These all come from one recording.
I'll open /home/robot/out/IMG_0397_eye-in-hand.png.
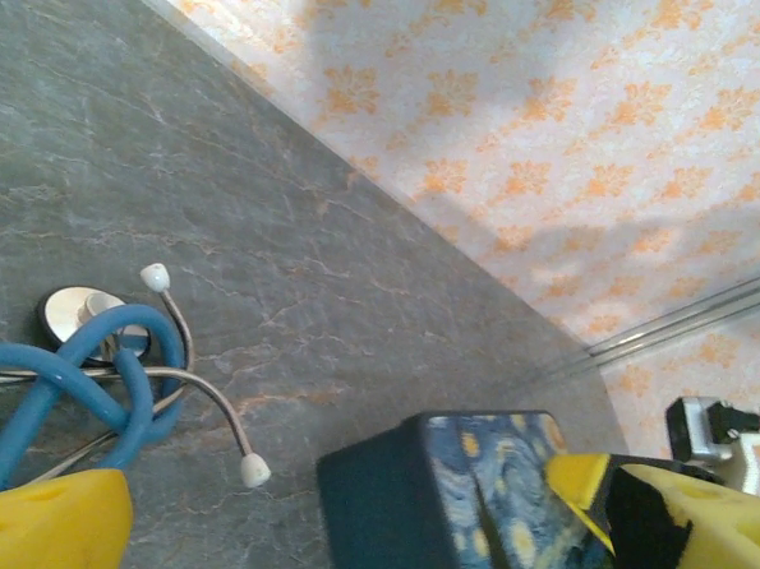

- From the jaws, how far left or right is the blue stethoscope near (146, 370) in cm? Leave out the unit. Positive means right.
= -9.1
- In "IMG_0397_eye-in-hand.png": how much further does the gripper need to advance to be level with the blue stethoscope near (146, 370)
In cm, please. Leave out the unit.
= 10.5
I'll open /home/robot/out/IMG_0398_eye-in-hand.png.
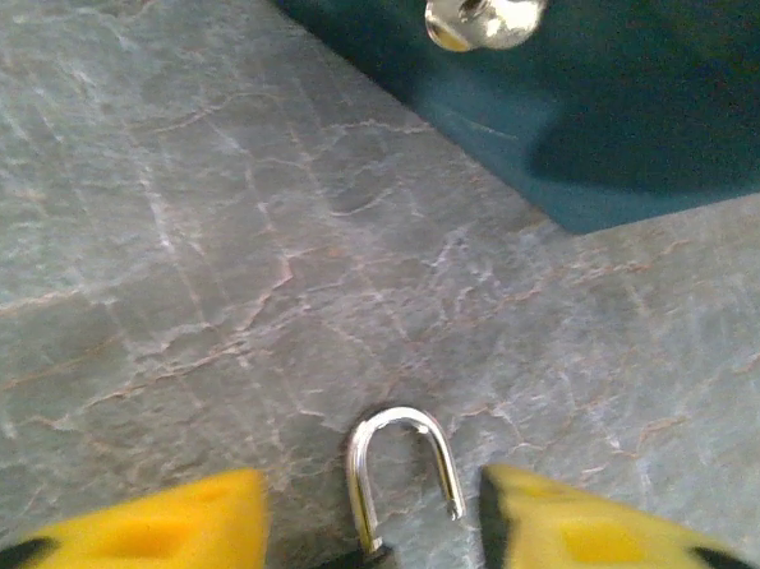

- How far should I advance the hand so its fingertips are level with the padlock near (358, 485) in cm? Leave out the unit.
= 1.6
